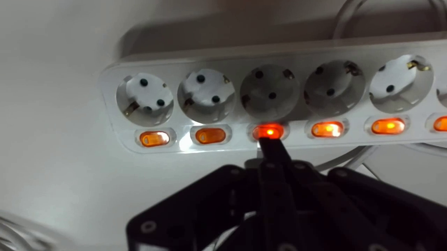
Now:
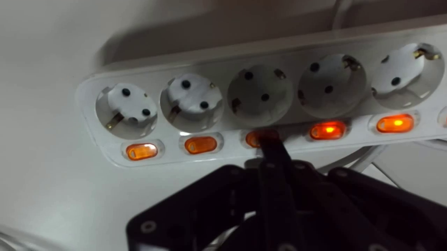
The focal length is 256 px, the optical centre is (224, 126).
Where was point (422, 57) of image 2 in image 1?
[415, 68]
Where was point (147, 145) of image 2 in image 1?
[160, 133]
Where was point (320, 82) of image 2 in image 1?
[323, 84]
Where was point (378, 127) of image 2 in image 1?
[372, 128]
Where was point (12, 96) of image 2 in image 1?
[30, 79]
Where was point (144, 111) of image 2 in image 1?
[158, 101]
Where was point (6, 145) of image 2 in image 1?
[18, 127]
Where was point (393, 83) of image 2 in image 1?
[388, 89]
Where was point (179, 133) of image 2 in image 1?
[192, 123]
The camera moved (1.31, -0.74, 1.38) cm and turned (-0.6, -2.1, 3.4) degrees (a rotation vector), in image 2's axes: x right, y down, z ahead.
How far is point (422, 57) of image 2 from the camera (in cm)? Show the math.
In image 1: (415, 68)
Lens distortion: small
Without the rotation = (415, 68) rotated by (0.6, 2.1, -3.4) degrees = (427, 52)
Shift in x = 427 - 422 = 5 px, too small to triangulate
Estimated depth ≈ 15.7 cm
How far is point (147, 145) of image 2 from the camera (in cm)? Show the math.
In image 1: (160, 133)
Lens distortion: small
Without the rotation = (160, 133) rotated by (0.6, 2.1, -3.4) degrees = (170, 134)
Shift in x = 170 - 147 = 23 px
Pixels from centre = 170 - 224 = -54 px
Depth = (focal length * move right - pixels from centre * move ahead) / shift = (256 * 1.31 - (-54) * 1.38) / 23 = (335.36 - (-74.52)) / 23 = 409.88 / 23 = 17.8 cm
